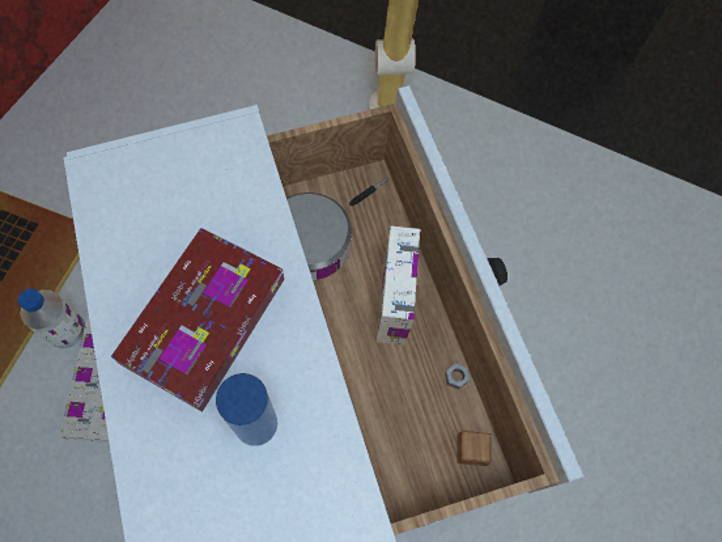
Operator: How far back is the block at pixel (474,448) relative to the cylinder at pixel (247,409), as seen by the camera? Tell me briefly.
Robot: Just about 6.5 in.
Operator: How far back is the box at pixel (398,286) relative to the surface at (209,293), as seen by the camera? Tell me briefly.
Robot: Just about 3.0 in.
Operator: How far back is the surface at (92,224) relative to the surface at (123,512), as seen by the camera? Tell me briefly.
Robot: Just about 3.5 in.
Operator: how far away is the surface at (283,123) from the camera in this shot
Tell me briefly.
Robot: About 44.8 in from the camera.
